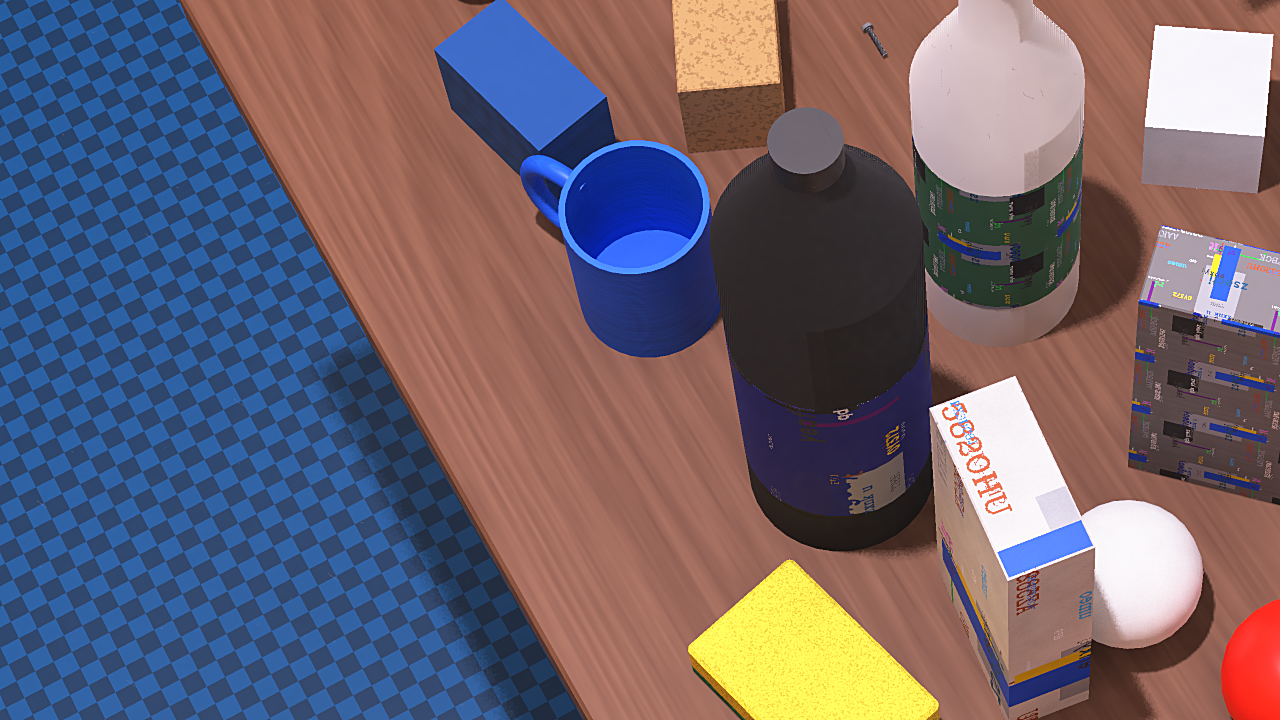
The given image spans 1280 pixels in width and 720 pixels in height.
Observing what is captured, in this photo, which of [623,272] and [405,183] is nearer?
[623,272]

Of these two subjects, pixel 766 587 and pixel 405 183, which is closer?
pixel 766 587

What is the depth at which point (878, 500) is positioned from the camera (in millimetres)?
1586

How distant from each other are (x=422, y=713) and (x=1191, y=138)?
2.822 ft

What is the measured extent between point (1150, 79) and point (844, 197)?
32.1 cm

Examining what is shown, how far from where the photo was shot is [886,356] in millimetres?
1464

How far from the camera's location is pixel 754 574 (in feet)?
5.344

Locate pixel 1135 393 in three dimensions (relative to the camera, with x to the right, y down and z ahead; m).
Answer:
(0.221, 0.015, 1.561)

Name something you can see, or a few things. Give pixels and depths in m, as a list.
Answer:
- block [522,92]: 1.687 m
- box [727,71]: 1.679 m

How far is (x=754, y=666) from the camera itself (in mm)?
1581

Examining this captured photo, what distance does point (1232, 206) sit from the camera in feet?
5.539

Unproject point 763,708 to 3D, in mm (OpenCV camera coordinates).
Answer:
(55, 157, 1571)

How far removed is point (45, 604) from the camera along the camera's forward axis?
7.848 feet

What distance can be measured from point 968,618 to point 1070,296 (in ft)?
0.582

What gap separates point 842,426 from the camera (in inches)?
59.30

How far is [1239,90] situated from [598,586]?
382mm

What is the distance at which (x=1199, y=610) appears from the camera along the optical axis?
1.600m
